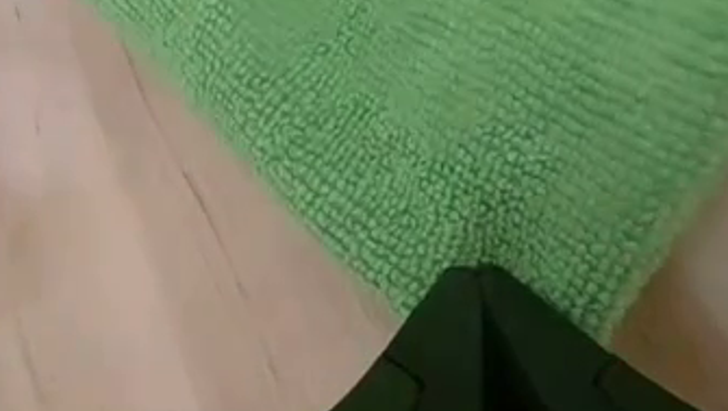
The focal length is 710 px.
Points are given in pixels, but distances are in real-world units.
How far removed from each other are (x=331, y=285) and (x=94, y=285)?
69 mm

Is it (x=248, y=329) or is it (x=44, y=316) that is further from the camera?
(x=44, y=316)

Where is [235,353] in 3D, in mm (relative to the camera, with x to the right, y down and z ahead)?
(-25, 29, 143)

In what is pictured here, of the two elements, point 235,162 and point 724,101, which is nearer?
point 724,101

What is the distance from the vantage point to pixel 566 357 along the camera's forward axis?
0.243 feet

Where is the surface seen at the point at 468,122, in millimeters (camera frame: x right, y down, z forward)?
(18, -14, 117)

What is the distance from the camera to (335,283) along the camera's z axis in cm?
13.0

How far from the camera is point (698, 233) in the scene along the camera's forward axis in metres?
0.095

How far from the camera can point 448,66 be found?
0.119 m

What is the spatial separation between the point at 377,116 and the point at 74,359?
98 millimetres

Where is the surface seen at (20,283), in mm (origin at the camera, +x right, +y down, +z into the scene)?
(-87, 20, 187)

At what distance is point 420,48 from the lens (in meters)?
0.123

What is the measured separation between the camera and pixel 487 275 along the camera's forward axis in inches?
4.00

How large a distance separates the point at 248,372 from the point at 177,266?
0.029 metres

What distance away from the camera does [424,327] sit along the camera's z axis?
0.083 metres

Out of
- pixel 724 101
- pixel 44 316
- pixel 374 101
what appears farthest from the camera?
pixel 44 316

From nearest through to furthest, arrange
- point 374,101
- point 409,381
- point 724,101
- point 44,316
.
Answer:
point 409,381, point 724,101, point 374,101, point 44,316

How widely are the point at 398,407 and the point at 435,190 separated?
0.059m

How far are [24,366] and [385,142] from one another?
0.381 feet

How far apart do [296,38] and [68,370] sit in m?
0.097

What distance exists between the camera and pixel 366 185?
0.127m

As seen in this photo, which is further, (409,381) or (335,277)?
(335,277)

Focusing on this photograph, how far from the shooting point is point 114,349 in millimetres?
164
